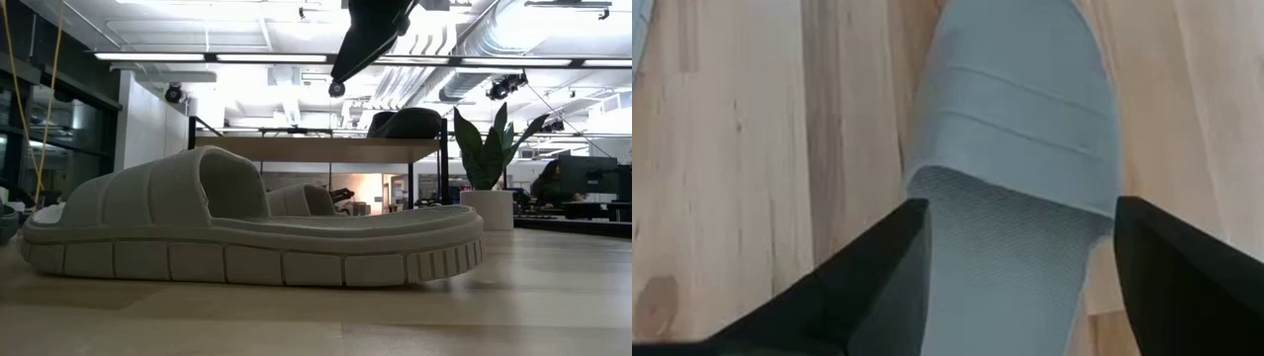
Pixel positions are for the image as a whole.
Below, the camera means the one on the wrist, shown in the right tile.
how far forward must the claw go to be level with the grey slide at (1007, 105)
approximately 14.3 centimeters
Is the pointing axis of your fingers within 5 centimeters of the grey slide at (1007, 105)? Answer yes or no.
yes
